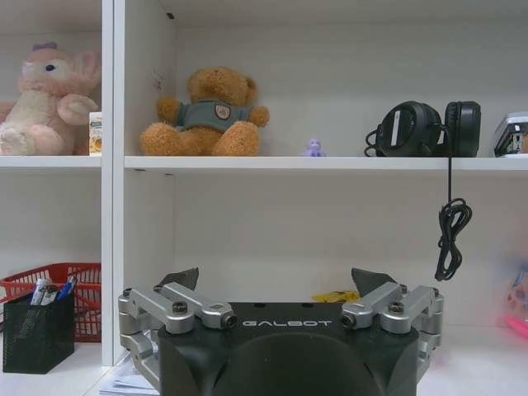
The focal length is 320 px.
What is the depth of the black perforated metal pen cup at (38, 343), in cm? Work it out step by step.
Physical size ≈ 10.5 cm
Endpoints: (38, 306), (38, 373)
Apparent size = 373 - 306 = 67 px
Distance = focal length × physical size / apparent size = 320 × 10.5 / 67 = 50.1 cm
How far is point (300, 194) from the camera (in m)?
0.736
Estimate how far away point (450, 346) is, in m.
0.620
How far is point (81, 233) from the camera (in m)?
0.777
